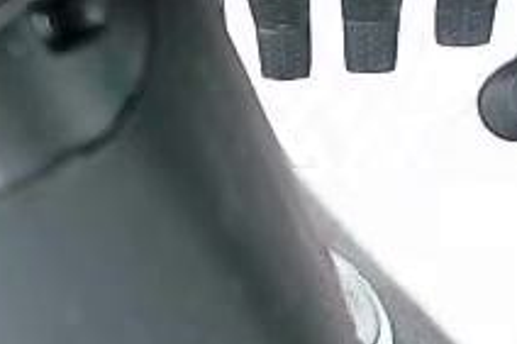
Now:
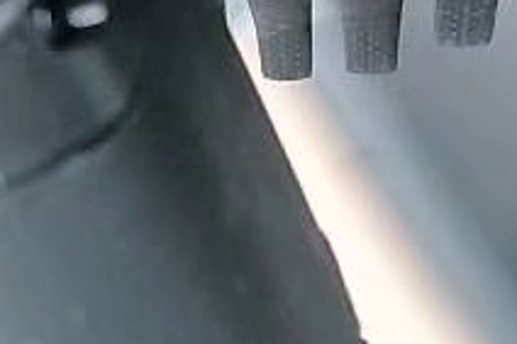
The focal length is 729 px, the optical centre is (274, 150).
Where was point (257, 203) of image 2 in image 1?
on the gripper
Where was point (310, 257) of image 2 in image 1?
on the gripper
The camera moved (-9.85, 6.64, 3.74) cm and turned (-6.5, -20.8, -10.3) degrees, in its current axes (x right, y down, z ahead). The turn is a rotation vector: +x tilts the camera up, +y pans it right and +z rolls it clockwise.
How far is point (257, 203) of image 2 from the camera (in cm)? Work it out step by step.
In image 1: it moves with the camera, so can't triangulate
Depth by eye: about 7.0 cm
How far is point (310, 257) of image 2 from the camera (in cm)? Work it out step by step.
In image 1: it moves with the camera, so can't triangulate
Depth by eye: about 7.8 cm
